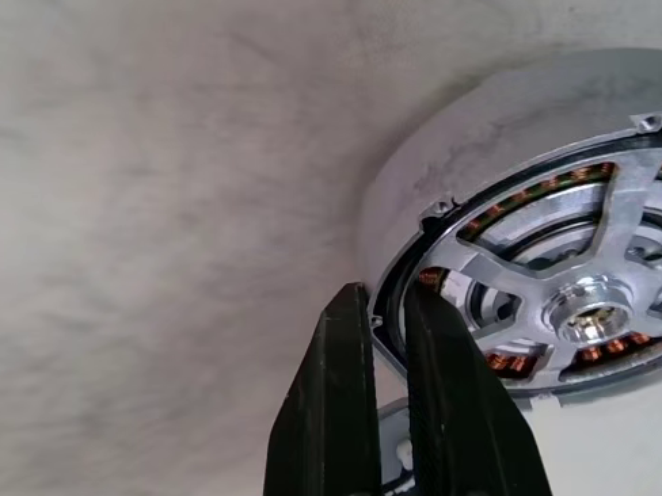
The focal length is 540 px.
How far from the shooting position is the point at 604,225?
0.287ft

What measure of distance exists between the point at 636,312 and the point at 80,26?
0.373ft

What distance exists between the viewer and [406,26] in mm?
100

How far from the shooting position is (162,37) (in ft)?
0.299

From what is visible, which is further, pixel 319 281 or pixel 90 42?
pixel 319 281

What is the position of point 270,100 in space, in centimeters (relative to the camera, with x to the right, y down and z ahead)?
(-1.2, -2.8, 10.3)

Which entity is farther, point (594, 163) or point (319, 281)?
point (319, 281)

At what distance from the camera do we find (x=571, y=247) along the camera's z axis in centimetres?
9.4

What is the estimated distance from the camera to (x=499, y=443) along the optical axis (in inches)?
2.59

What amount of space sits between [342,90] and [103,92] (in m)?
0.044

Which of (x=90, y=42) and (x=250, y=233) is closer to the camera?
(x=90, y=42)

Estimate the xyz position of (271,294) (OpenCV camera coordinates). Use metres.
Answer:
(-0.014, 0.011, 0.131)

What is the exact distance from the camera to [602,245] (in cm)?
9.0

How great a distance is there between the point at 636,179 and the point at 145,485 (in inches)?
5.94

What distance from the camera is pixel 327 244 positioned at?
0.124m

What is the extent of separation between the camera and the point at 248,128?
0.105 metres

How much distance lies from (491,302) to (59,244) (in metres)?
0.087

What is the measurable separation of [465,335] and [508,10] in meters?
0.065

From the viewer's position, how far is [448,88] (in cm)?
10.7

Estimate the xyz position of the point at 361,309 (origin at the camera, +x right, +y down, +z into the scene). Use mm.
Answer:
(5, 10, 86)

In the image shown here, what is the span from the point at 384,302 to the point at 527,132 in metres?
0.037
